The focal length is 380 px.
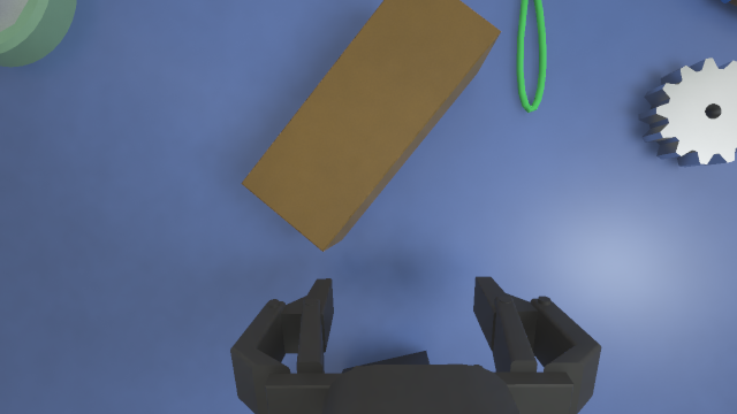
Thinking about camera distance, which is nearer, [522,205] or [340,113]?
[340,113]

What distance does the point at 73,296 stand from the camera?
0.239 meters

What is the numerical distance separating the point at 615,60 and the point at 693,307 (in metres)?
0.142

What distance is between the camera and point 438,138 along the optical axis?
21.7 cm

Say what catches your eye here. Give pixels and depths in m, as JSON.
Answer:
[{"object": "block", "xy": [370, 114], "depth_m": 0.166}, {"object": "gear", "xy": [688, 117], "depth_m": 0.190}]

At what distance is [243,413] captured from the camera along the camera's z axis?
9.03 inches

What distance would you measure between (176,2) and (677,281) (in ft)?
1.088

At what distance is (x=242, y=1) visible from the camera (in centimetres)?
22.7

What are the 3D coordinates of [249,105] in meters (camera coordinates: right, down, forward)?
(-0.072, -0.061, 0.227)

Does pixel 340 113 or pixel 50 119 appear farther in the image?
pixel 50 119

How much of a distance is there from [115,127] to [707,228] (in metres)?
0.348

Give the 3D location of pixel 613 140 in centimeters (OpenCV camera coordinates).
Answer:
(13.5, -3.7, 20.8)

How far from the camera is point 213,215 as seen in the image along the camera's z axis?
9.04 inches

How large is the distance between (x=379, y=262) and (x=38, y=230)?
0.219 metres

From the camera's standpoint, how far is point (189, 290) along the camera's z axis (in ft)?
0.760

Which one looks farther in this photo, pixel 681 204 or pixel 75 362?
pixel 75 362

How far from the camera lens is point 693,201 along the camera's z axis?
204 millimetres

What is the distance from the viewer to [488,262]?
0.705ft
